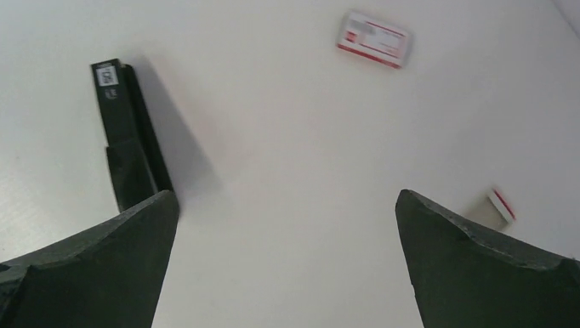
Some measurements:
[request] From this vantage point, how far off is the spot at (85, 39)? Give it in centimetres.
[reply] Close to 33.8 cm.
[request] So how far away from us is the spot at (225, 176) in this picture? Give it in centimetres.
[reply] 34.4 cm.
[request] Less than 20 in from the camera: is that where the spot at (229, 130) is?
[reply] yep
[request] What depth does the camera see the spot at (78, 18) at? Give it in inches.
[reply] Estimated at 13.4 in.
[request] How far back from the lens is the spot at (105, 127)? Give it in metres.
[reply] About 0.285 m.
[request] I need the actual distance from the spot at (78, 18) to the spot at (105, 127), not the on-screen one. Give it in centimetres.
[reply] 13.4 cm
